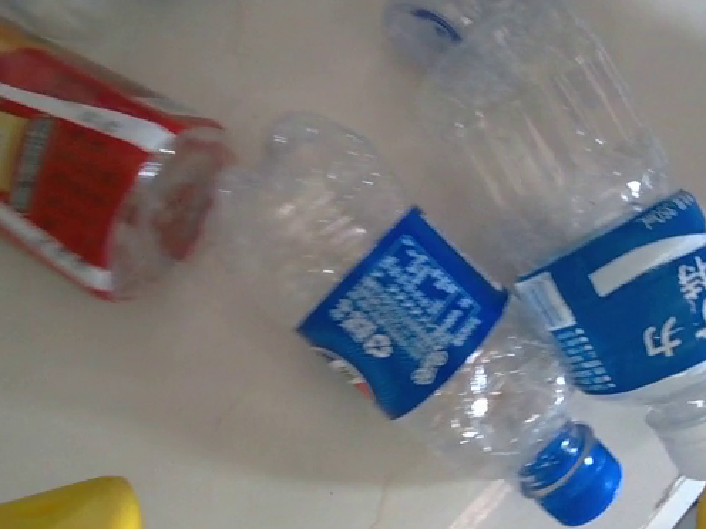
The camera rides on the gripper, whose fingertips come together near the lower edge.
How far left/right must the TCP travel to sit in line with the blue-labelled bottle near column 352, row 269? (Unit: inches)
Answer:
Should be 0.7 in left.
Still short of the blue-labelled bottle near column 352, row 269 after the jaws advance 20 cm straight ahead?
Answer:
no
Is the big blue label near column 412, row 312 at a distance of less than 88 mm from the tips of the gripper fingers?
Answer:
yes
